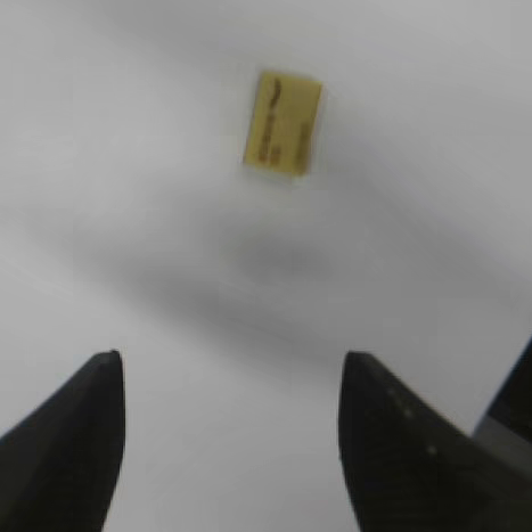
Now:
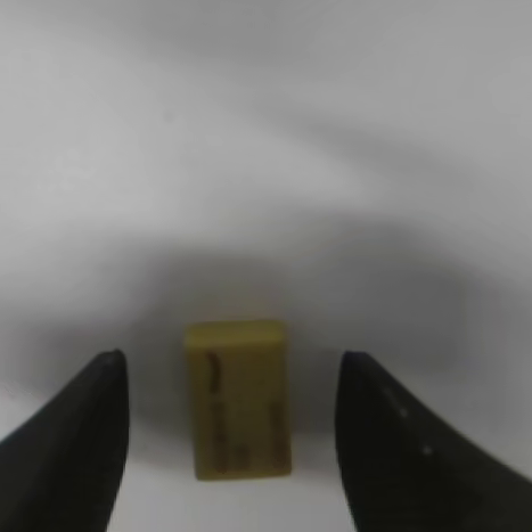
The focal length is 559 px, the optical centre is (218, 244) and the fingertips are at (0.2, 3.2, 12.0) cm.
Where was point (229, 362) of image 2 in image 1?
[286, 89]
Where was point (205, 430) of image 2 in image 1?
[258, 130]
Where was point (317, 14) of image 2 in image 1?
out of view
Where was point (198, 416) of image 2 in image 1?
[257, 120]
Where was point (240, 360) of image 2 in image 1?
[293, 90]
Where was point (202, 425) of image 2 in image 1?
[257, 126]
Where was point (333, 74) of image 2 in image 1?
out of view
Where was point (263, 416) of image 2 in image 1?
[296, 131]
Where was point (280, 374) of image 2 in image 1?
[315, 105]
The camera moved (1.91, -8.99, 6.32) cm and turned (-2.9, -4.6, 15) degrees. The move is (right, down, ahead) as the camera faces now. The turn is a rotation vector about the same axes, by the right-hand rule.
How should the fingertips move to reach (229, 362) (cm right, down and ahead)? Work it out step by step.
Match in image 1: (286, 89)
Lens distortion: small
With the camera's turn undone = (286, 89) rotated by (2.9, 4.6, -15) degrees = (285, 38)
Shift in y = 38 - 362 = -324 px
Pixels from centre = 38 - 244 = -206 px
Depth = (focal length * move down - pixels from centre * move ahead) / shift = (559 * (-8.99) - (-206) * 6.32) / (-324) = (-5025.41 - (-1301.92)) / (-324) = -3723.49 / (-324) = 11.5 cm
Right of the camera = (x - centre x) * depth / focal length = (229 - 218) * 11.5 / 559 = 0.2 cm
Down from the camera = (y - centre y) * depth / focal length = (362 - 244) * 11.5 / 559 = 2.4 cm
Offset = (right, down, depth) - fingertips = (0.2, 2.4, 11.5) - (0.2, 3.2, 12.0) = (0.0, -0.8, -0.5) cm
If I closed now, would that point be between the fingertips? yes
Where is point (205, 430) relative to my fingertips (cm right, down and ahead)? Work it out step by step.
Match in image 1: (258, 130)
Lens distortion: small
With the camera's turn undone = (258, 130) rotated by (2.9, 4.6, -15) degrees = (268, 87)
Shift in y = 87 - 430 = -343 px
Pixels from centre = 87 - 244 = -157 px
Depth = (focal length * move down - pixels from centre * move ahead) / shift = (559 * (-8.99) - (-157) * 6.32) / (-343) = (-5025.41 - (-992.24)) / (-343) = -4033.17 / (-343) = 11.8 cm
Right of the camera = (x - centre x) * depth / focal length = (205 - 218) * 11.8 / 559 = -0.3 cm
Down from the camera = (y - centre y) * depth / focal length = (430 - 244) * 11.8 / 559 = 3.9 cm
Offset = (right, down, depth) - fingertips = (-0.3, 3.9, 11.8) - (0.2, 3.2, 12.0) = (-0.5, 0.7, -0.2) cm
If I closed now, would that point be between the fingertips? yes
